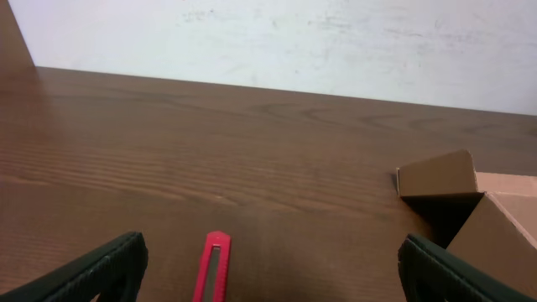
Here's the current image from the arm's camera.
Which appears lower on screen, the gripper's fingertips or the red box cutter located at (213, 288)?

the red box cutter located at (213, 288)

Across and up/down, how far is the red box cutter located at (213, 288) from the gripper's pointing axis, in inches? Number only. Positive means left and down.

[1.9, 5.3]

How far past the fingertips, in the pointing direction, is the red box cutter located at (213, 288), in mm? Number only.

85

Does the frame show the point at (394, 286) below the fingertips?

yes

